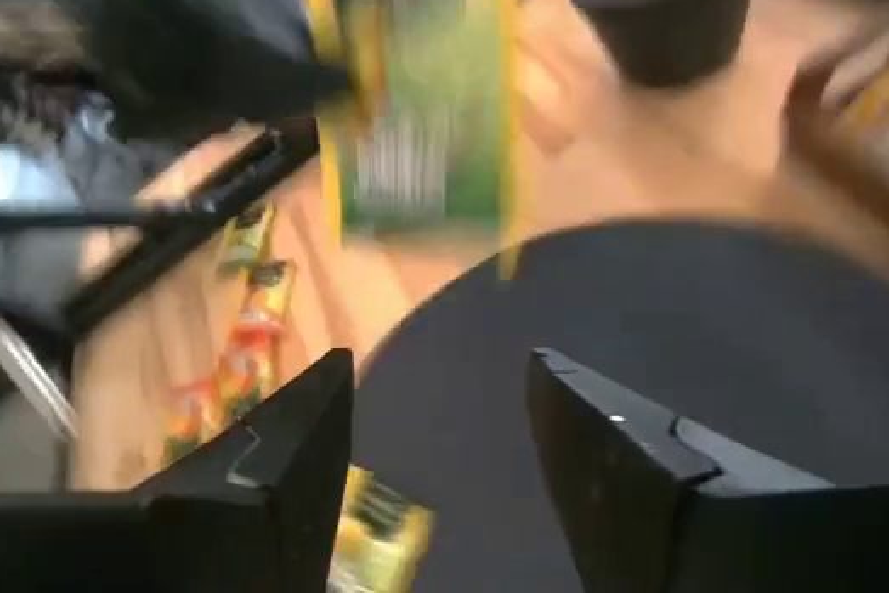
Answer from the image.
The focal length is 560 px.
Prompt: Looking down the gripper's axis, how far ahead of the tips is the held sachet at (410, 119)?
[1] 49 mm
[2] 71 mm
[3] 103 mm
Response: [1]

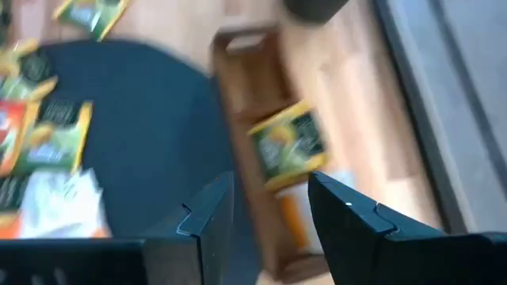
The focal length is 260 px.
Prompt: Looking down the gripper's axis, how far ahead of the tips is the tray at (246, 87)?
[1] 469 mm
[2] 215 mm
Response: [2]

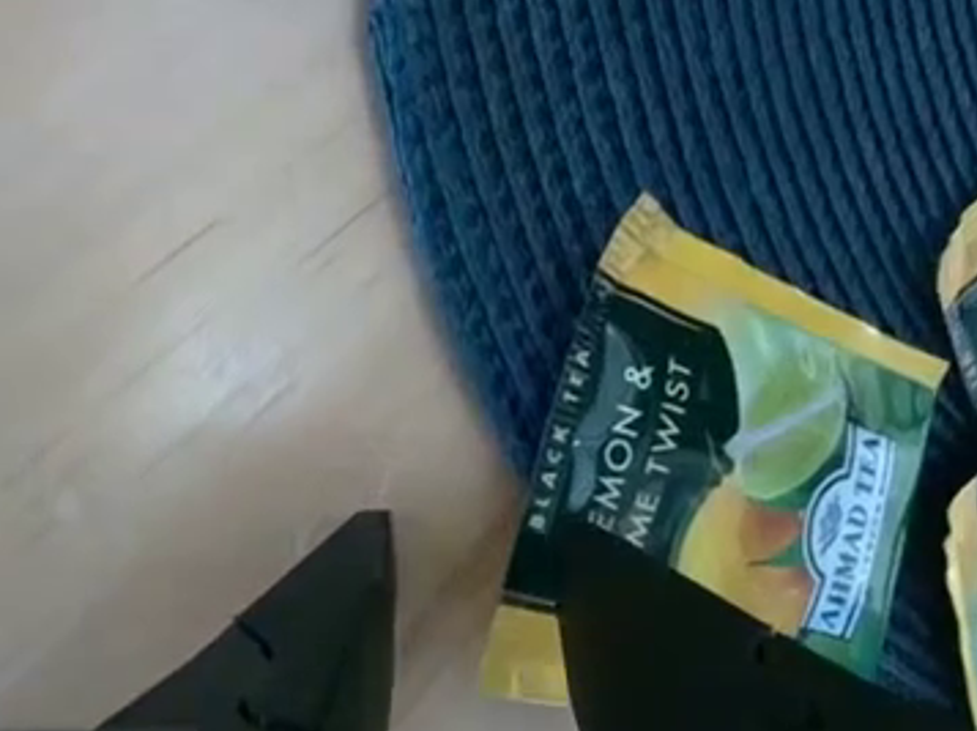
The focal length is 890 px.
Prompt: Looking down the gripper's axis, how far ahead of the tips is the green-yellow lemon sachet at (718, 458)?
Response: 15 mm

